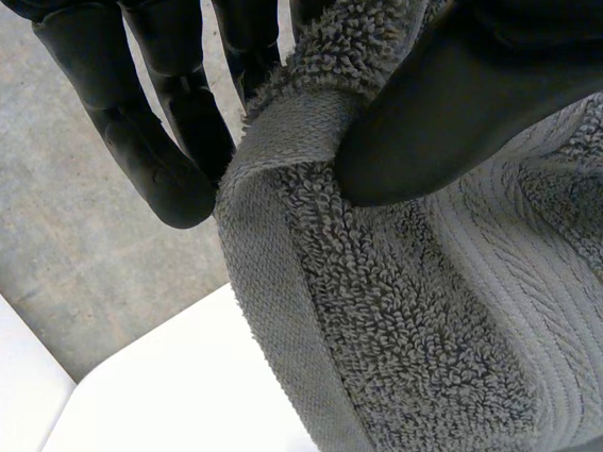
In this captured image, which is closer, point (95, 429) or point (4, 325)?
point (95, 429)

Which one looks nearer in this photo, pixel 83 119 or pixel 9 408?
pixel 9 408

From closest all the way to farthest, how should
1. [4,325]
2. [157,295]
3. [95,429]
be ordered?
[95,429]
[4,325]
[157,295]

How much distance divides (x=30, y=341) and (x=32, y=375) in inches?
2.14

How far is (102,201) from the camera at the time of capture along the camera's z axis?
57.7 cm

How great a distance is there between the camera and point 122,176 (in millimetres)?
578

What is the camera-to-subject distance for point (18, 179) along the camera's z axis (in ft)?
1.80

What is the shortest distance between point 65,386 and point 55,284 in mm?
139

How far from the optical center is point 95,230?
22.83 inches

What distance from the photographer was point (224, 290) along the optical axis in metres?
0.61

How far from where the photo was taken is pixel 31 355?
534 millimetres

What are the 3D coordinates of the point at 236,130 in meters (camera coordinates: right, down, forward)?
(-0.094, -0.139, 0.608)

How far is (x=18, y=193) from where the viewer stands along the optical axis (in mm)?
550

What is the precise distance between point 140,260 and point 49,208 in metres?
0.14

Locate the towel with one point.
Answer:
[407, 322]

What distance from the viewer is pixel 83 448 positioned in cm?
41.5

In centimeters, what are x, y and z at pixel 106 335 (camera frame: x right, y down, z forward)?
(-28.4, 16.0, 60.6)

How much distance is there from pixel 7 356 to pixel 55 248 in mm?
148
